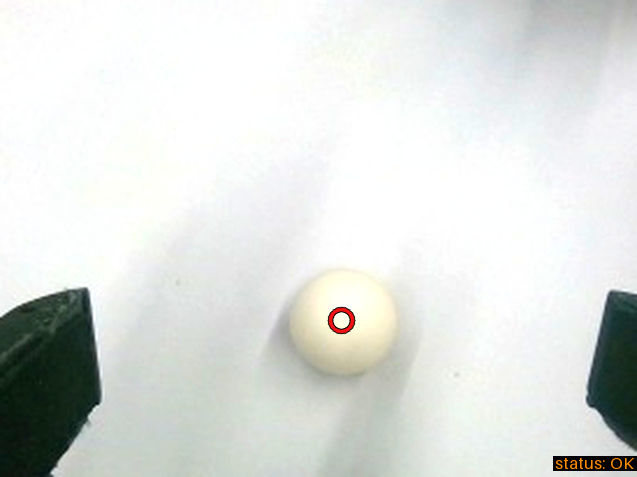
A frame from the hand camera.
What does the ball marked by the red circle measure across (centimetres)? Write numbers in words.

four centimetres

